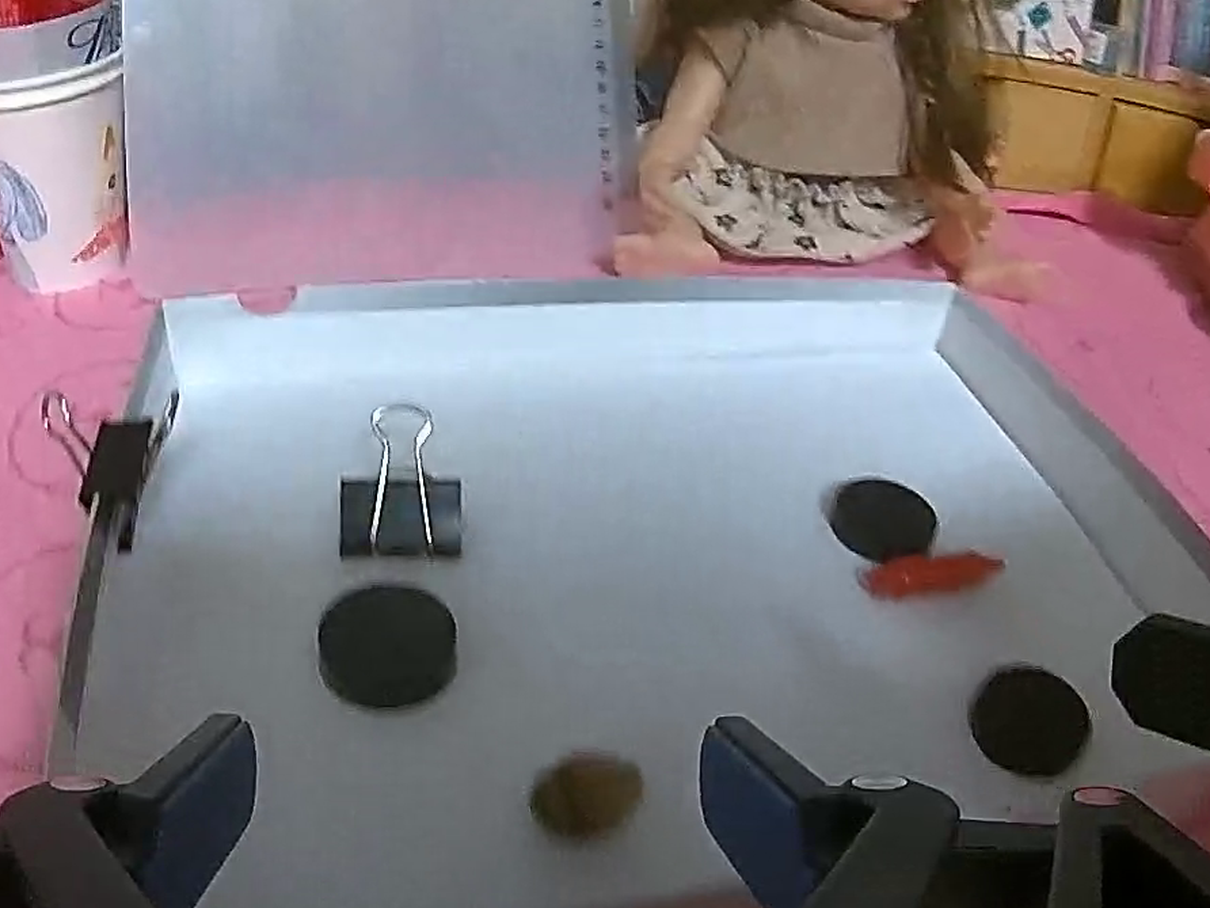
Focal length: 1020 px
1. Does the right half of the photo contain less or more of the black binder clip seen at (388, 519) than the left half?
(A) more (B) less
B
2. Would the black disc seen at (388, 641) have to move leftward in the picture to reach its centre?
(A) yes (B) no
B
3. If someone accidentally deleted half the image and the black disc vanished, which half went, left or right?
(A) right (B) left
B
4. The black binder clip lands on which side, right or left, if the image is flipped side-to-side?
(A) right (B) left
A
